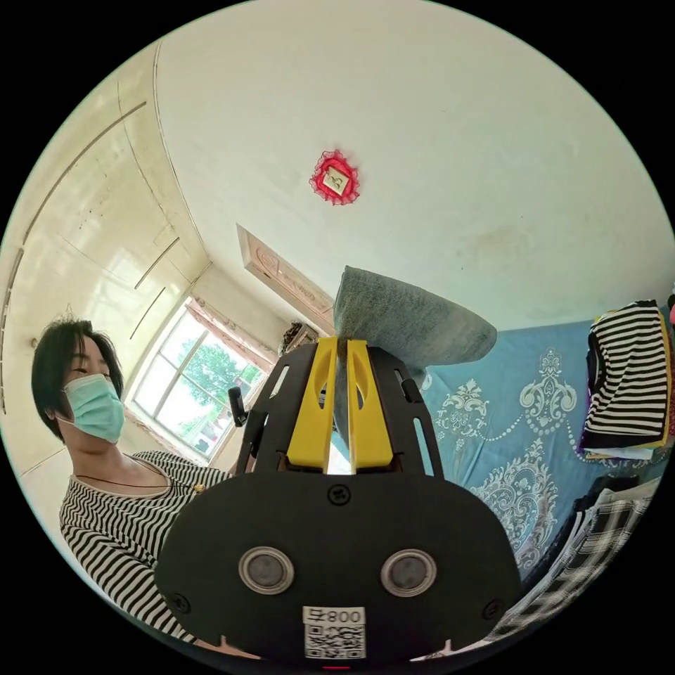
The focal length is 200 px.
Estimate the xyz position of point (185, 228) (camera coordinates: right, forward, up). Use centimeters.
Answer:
(-184.3, 167.1, 135.3)

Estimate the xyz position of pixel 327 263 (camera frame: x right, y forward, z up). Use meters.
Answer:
(-0.080, 1.106, 0.468)

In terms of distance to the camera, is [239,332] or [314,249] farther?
[239,332]

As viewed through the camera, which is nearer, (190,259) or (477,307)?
(477,307)

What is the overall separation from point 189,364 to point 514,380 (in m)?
4.297

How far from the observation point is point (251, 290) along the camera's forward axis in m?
2.779

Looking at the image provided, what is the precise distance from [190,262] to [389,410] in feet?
11.000

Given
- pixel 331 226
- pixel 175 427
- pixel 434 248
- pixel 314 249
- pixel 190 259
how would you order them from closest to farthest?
1. pixel 434 248
2. pixel 331 226
3. pixel 314 249
4. pixel 190 259
5. pixel 175 427

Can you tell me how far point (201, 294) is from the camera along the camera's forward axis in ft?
9.050

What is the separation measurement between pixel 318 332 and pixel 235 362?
5.977ft

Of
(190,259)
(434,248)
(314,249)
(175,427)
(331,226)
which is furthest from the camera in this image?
(175,427)

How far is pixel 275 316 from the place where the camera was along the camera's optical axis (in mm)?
3101

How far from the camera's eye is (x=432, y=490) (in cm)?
4.4

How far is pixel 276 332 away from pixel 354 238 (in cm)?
255.0

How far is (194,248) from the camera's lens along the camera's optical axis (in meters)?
2.106

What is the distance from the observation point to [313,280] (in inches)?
54.61

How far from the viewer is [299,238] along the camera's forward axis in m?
1.044

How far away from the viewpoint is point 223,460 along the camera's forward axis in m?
3.090

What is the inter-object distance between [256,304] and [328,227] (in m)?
2.556

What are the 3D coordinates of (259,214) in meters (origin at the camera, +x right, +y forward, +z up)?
(-0.515, 1.024, 0.809)

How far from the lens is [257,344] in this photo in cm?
295.9

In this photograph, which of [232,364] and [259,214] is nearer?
[259,214]

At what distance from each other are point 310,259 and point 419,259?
724mm
